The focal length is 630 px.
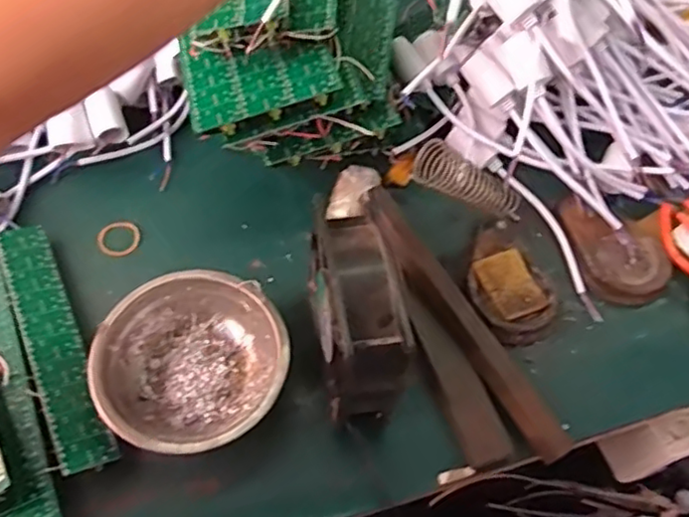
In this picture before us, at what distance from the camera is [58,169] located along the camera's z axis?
537 mm

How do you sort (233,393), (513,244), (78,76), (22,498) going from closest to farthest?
(78,76), (22,498), (233,393), (513,244)

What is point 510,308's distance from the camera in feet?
1.614

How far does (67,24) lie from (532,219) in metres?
0.406

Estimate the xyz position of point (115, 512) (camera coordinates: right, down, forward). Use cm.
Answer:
(-14.8, 16.4, 40.3)

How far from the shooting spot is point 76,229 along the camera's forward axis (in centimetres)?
51.5

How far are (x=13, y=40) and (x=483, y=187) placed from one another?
0.354m

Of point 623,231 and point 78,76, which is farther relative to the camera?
point 623,231

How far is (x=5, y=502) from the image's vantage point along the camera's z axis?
38.3 cm

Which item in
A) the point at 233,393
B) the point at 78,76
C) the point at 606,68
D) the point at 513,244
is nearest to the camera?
the point at 78,76

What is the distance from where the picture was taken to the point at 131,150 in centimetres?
55.8

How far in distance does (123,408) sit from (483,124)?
1.289ft

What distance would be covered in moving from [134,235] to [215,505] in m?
0.228

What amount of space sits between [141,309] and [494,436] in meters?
0.262

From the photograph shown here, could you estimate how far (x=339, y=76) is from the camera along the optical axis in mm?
470

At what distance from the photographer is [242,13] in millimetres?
458

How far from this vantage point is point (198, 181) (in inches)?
21.41

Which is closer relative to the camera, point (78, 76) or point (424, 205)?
point (78, 76)

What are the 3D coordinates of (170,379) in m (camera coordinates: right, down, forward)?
(-0.124, 0.086, 0.447)

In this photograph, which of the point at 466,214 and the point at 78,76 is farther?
the point at 466,214

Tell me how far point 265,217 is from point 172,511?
0.241 metres

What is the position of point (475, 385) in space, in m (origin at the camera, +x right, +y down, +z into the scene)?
(0.094, 0.091, 0.457)

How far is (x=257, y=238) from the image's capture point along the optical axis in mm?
523
